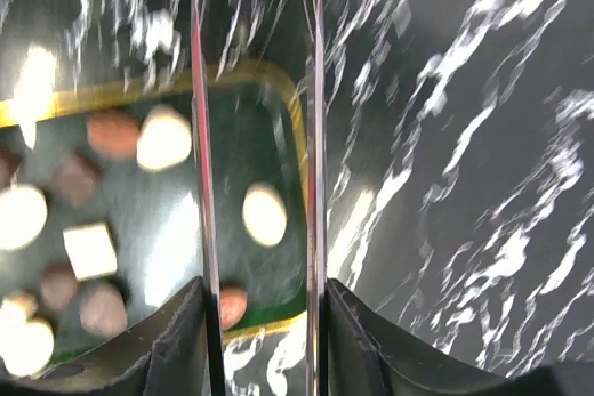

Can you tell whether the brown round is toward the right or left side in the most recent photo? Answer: Left
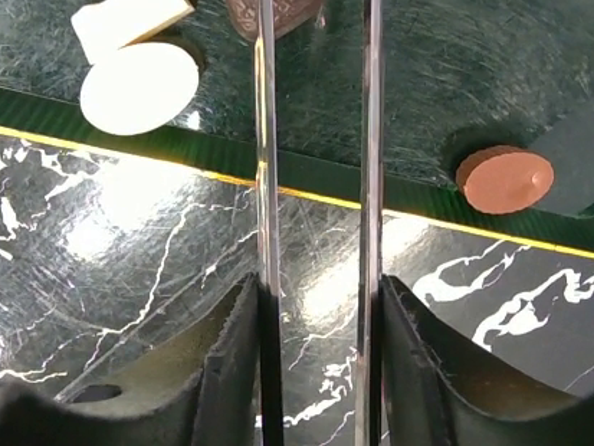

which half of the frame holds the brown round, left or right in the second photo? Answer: Right
